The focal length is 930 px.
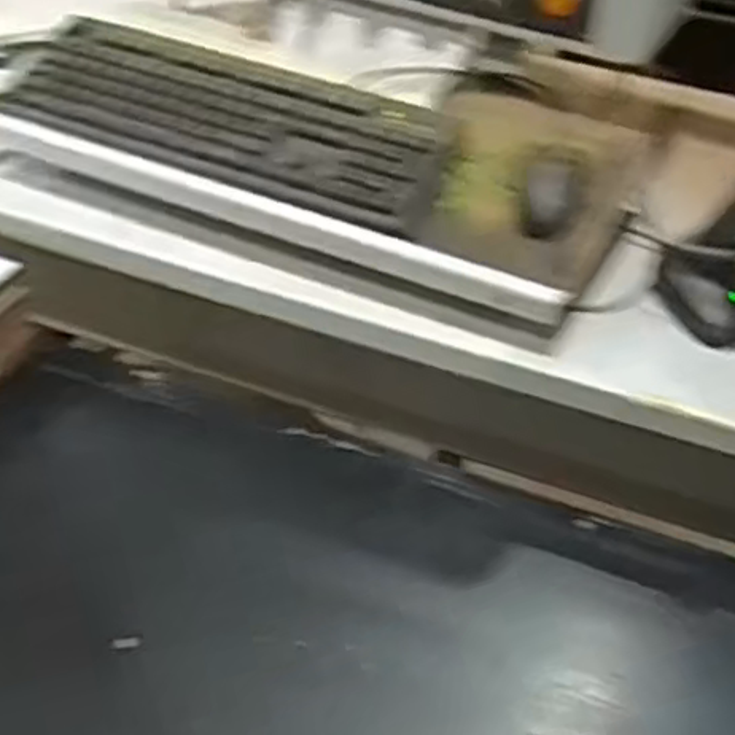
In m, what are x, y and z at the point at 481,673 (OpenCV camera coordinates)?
(0.091, 0.247, 0.718)

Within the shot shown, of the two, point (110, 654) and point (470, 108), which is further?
point (470, 108)

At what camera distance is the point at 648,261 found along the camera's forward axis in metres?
0.910

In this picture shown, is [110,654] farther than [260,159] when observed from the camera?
No

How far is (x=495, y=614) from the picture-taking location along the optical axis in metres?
0.747

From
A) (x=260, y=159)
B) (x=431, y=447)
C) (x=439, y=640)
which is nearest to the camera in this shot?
(x=439, y=640)

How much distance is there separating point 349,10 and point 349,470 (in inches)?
18.41

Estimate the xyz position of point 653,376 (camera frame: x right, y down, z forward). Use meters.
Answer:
(0.257, 0.010, 0.827)

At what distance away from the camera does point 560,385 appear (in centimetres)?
79.0

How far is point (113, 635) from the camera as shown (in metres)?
0.756

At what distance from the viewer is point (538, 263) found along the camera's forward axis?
2.638 ft

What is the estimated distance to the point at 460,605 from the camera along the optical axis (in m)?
0.758

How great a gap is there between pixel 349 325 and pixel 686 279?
31.5 centimetres

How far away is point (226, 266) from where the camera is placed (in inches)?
35.88

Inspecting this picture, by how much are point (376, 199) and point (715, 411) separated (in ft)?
1.130

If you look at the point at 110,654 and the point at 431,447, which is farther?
the point at 431,447

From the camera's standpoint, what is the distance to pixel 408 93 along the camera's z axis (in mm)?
990

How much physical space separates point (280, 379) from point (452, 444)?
26.7cm

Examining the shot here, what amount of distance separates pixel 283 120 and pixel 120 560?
1.434 feet

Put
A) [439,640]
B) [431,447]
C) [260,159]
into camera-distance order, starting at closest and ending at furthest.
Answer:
1. [439,640]
2. [260,159]
3. [431,447]

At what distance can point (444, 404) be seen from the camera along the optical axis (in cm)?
126.2

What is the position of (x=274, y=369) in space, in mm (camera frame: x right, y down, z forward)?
(-128, 11, 1357)

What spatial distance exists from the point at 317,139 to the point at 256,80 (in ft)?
0.352
